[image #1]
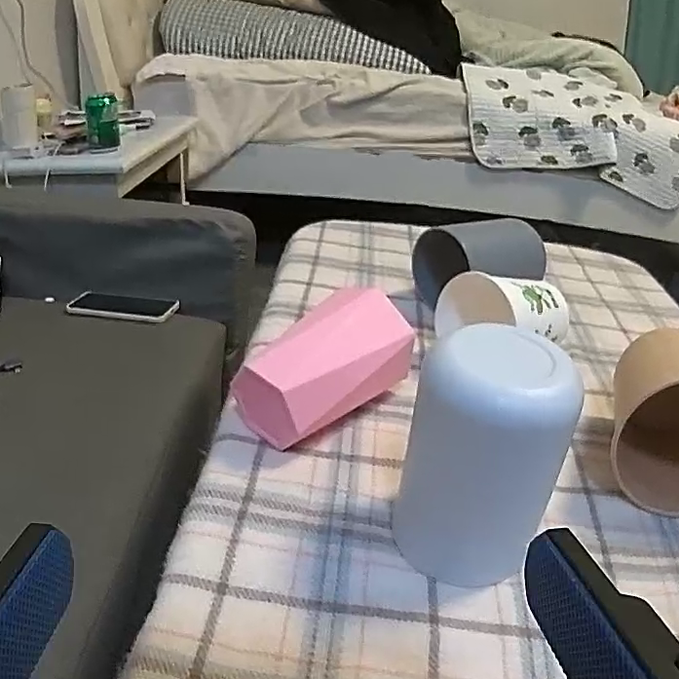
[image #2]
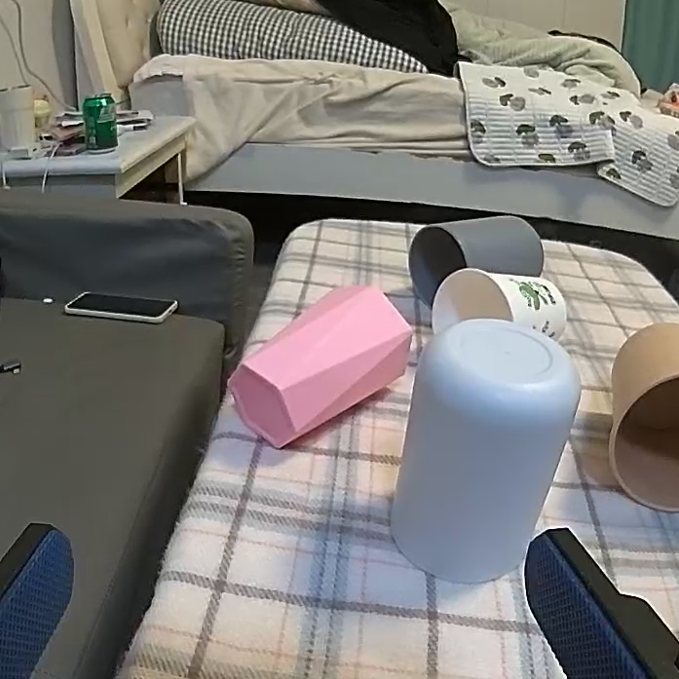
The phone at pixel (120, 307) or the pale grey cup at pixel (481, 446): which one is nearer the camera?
the pale grey cup
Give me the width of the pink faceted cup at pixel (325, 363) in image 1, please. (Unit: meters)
approximately 0.059 m
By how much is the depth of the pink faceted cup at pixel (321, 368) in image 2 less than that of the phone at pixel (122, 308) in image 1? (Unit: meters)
0.555 m
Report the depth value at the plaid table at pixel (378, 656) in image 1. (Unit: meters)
approximately 0.222 m
